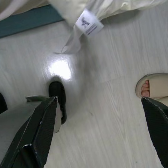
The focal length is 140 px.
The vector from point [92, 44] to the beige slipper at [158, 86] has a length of 32.9 centimeters.
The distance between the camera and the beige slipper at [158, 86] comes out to 58.3 centimeters.
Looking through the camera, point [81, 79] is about 62.3 centimeters away.
